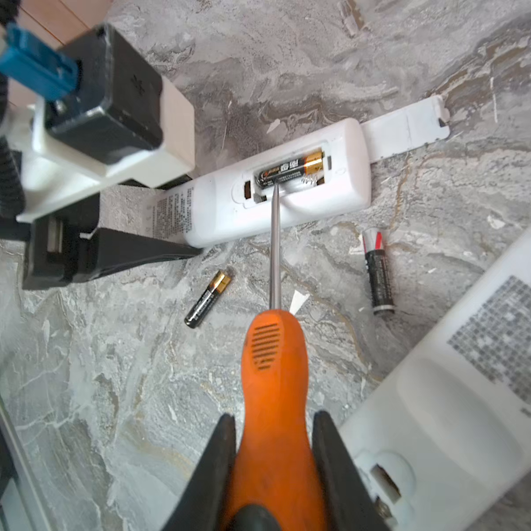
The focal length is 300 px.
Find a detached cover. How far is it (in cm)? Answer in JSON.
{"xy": [407, 131], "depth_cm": 16.8}
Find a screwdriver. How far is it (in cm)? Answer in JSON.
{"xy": [274, 367], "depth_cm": 8.6}
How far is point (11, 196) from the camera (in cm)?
11.9
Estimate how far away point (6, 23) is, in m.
0.089
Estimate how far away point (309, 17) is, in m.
0.240
